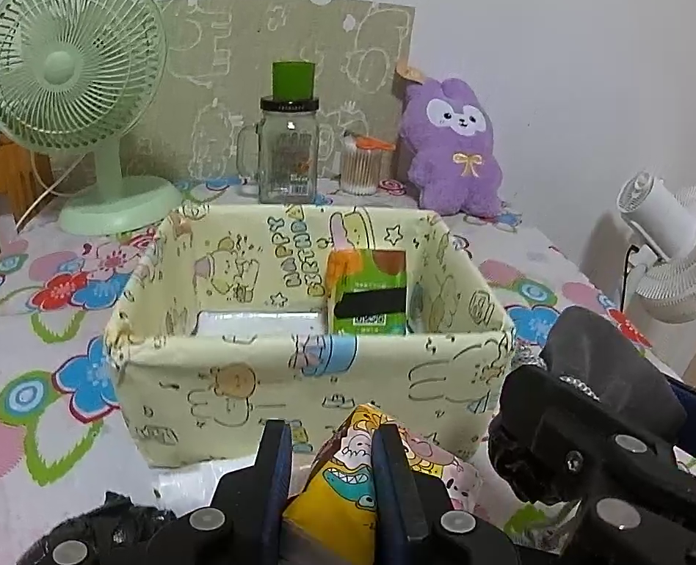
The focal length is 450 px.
What distance is point (478, 132) from the camera at (centimeters)? Tell me briefly. The z-distance from the camera to point (478, 132) is 59.8 centimetres.
Find the depth of point (363, 360). Measure in centimeters. Answer in a sentence. Relative to the camera, point (363, 360) sits at a depth of 19.8 centimetres.
What distance separates point (156, 445) from the camera (centimeters)? Tell me briefly. The photo places point (156, 445) at a depth of 21.3 centimetres.
If I'm looking through this camera, how far away is point (426, 385) (centimeters)? Answer in a sentence. The estimated depth of point (426, 385) from the camera is 21.3 centimetres.
Out of point (75, 412) and point (382, 39), which is closer in? Answer in a sentence. In the comparison between point (75, 412) and point (382, 39), the closer to the camera is point (75, 412).
How far off is point (103, 432) from whoever took this picture (centimeters)? Answer in a sentence. In this image, the depth of point (103, 432) is roughly 24.9 centimetres.
